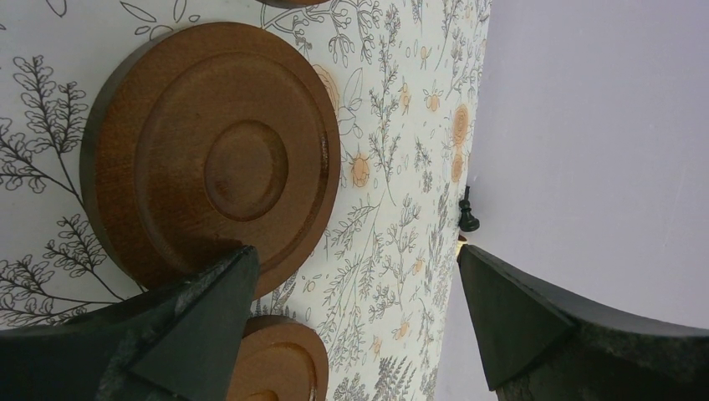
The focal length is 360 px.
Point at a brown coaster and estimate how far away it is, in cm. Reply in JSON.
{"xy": [210, 148], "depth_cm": 13.0}
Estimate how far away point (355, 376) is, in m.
0.263
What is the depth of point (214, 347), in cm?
10.6
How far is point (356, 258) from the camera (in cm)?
23.5
